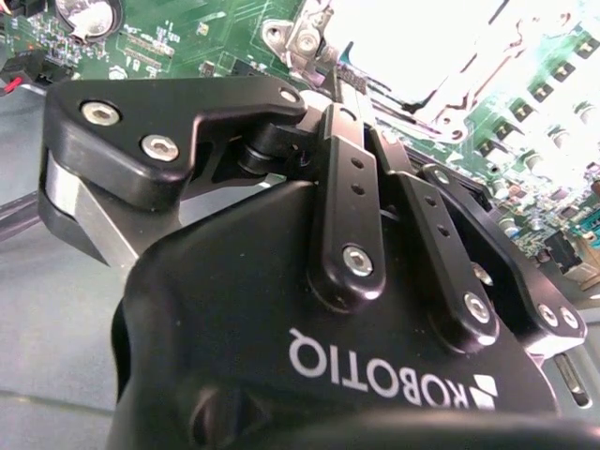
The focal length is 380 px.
**I want to know how far the spot at pixel (117, 30) is from the camera.**
0.147 m

**Compare the spot at pixel (451, 341) with the spot at pixel (83, 294): which one is closer to the camera?**
the spot at pixel (451, 341)

**How far off is the spot at pixel (335, 196) from the spot at pixel (83, 294)?**
0.085 m

**Distance of the spot at pixel (401, 151) from the lens?**
0.115 m

**please estimate depth for the spot at pixel (79, 261)**
0.118 m

